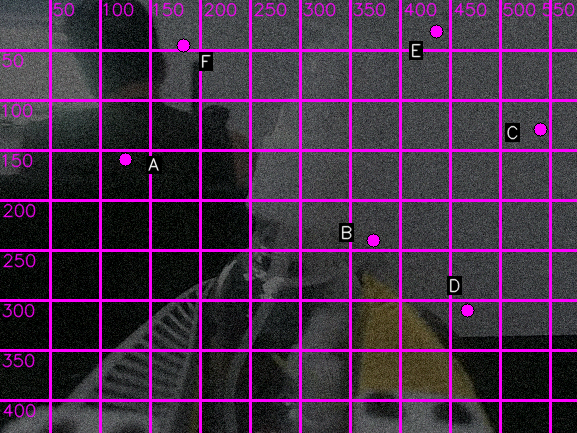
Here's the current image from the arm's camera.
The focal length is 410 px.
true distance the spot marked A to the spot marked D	1.02 m.
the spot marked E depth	1.38 m.
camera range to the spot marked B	1.74 m.
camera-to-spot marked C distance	0.95 m.
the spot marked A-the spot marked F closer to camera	The spot marked A.
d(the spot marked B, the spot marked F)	1.24 m.
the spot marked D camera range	1.19 m.
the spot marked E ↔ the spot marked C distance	0.60 m.
